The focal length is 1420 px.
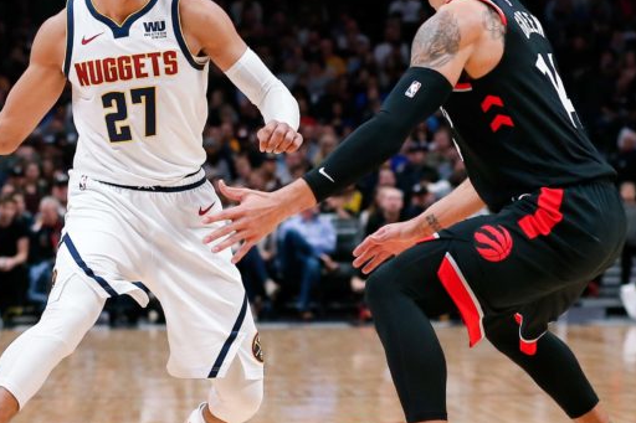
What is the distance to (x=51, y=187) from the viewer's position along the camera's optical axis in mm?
16699

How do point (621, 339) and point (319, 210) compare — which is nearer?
point (621, 339)

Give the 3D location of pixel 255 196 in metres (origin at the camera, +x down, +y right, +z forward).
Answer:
(-0.04, -0.19, 4.24)

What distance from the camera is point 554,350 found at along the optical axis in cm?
517

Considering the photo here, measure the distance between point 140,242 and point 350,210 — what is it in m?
10.9

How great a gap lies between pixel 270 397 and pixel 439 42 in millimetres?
4601

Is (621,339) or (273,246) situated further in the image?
(273,246)

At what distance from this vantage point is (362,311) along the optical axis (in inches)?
622

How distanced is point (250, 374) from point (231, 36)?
1.33 m

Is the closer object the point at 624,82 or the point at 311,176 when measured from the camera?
the point at 311,176

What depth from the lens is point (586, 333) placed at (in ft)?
45.3

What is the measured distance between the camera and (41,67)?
5.52 metres

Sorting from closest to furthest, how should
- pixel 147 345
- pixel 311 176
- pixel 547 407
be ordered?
pixel 311 176, pixel 547 407, pixel 147 345

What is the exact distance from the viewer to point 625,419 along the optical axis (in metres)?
7.64

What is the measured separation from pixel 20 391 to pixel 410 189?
469 inches

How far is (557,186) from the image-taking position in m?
4.77

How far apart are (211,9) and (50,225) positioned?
10252mm

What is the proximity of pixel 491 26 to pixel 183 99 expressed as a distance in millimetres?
1391

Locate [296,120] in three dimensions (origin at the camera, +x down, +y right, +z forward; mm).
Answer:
(-345, -83, 5381)

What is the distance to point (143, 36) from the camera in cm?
546

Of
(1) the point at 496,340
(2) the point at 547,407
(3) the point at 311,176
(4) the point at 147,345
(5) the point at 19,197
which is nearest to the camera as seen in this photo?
(3) the point at 311,176

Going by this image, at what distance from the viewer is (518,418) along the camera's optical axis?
772cm

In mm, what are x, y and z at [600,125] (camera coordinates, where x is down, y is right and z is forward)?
(-1200, 3949, 20045)
